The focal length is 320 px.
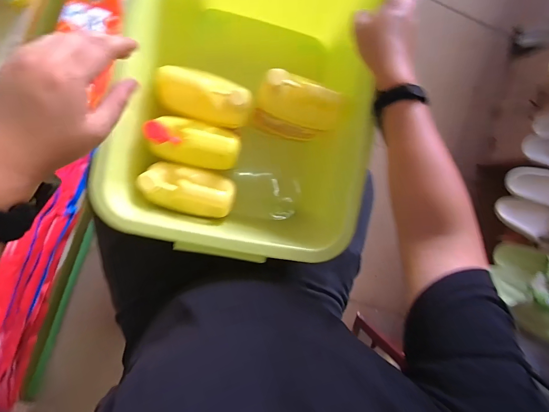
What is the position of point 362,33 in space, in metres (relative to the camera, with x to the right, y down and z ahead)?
(0.123, -0.241, 0.441)

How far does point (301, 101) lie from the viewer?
0.515 meters

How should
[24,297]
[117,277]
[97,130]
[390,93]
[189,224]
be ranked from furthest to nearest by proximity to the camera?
[24,297] → [117,277] → [189,224] → [390,93] → [97,130]

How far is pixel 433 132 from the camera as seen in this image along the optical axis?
0.384 metres

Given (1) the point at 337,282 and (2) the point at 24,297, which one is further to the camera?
(2) the point at 24,297

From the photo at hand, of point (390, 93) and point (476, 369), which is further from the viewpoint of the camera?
point (390, 93)

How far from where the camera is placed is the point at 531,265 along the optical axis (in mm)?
773

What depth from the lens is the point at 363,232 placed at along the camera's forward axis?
63.8cm

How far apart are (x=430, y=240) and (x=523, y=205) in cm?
64.5

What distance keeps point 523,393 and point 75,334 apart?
1262mm

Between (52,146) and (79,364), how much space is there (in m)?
1.128

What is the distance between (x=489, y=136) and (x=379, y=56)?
1.002 metres

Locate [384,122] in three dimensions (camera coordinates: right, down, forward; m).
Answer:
(0.148, -0.112, 0.424)

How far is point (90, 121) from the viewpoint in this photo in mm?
268

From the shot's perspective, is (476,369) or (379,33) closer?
(476,369)

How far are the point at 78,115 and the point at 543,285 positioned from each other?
92.6cm

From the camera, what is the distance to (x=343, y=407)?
24.3 centimetres

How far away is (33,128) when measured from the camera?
0.242 meters

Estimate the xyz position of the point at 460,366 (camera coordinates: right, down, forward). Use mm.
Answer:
(157, 135, 266)

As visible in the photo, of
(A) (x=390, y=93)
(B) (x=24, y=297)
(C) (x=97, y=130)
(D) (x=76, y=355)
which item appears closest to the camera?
(C) (x=97, y=130)

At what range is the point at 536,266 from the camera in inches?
30.11

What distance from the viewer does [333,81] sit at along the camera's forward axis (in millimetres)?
752

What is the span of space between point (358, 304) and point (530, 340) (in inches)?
23.44
